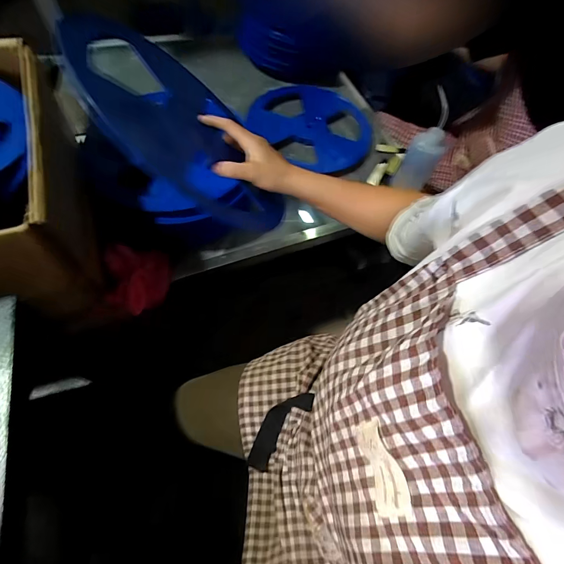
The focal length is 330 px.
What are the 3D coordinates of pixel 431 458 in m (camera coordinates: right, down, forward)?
(0.094, 0.111, 0.209)

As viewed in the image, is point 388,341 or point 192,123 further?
point 192,123

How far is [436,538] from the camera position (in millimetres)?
199

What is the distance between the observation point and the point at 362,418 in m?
0.26

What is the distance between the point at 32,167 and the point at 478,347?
51.3cm

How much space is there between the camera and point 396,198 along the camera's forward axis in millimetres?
455

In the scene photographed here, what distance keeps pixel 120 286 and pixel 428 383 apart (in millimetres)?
514

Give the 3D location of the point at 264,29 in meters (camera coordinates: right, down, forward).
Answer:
(-0.046, -0.684, 0.900)

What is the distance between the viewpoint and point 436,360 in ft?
0.67

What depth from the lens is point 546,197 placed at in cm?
20.4

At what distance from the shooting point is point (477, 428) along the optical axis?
0.20 m

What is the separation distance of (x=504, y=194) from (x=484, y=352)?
10.8 centimetres

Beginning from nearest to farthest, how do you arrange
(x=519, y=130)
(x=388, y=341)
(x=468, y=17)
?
(x=388, y=341) < (x=468, y=17) < (x=519, y=130)

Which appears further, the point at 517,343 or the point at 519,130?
the point at 519,130

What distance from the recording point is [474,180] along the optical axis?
0.26 m

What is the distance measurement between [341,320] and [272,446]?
2.210 feet

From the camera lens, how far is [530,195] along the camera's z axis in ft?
0.69

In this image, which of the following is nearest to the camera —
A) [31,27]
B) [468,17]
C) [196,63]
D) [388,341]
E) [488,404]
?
[488,404]

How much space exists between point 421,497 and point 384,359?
0.291 ft

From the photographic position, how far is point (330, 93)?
927 millimetres

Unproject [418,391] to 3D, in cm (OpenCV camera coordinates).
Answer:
(8.6, 6.9, 21.0)

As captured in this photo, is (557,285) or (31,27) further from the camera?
(31,27)

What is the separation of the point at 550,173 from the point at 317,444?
0.31 metres
